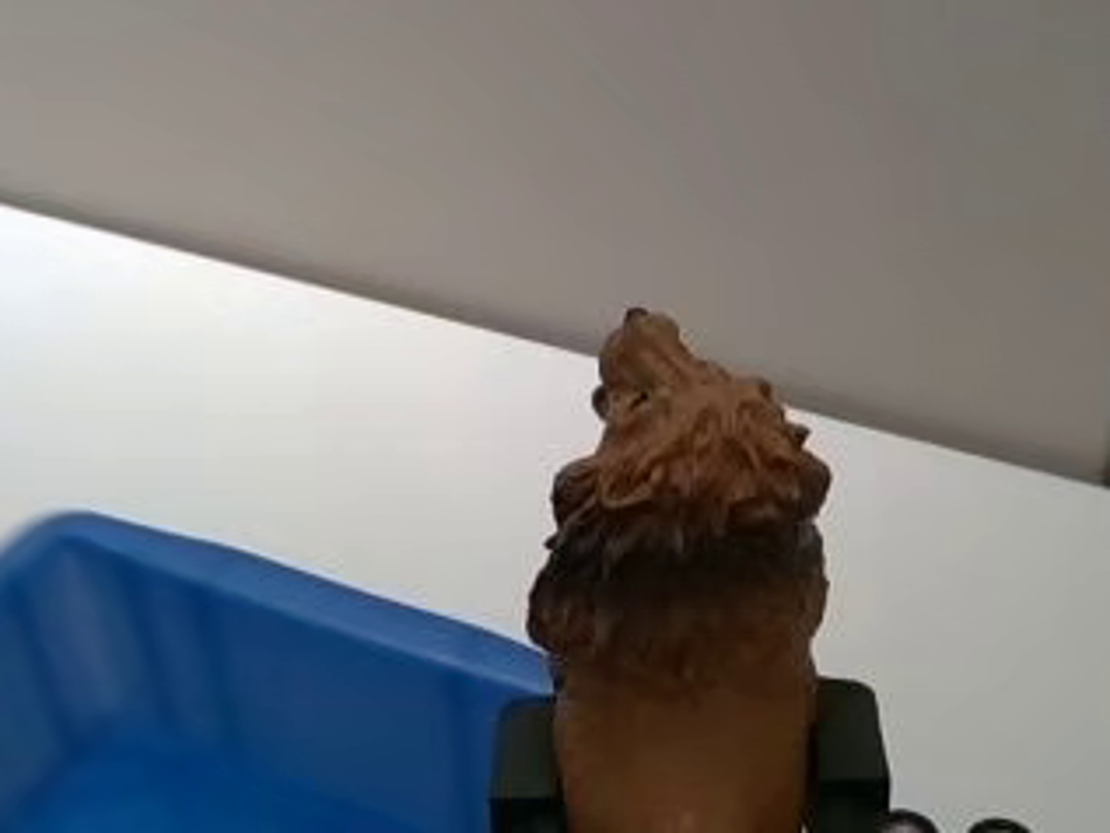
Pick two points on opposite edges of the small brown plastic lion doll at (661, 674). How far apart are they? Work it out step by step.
Real span ~ 3.0 cm
Edge pixels: (554, 662), (811, 691)
Apparent span = sqrt((811 - 554)**2 + (691 - 662)**2) = 259 px
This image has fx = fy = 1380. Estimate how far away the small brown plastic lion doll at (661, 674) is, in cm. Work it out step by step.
Depth = focal length * real span / apparent span = 1380 * 3.0 / 259 = 16.0 cm
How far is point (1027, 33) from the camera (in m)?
0.430
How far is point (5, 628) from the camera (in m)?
0.346
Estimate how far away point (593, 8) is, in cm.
49.0
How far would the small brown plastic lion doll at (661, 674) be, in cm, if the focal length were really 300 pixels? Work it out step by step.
Depth = focal length * real span / apparent span = 300 * 3.0 / 259 = 3.5 cm
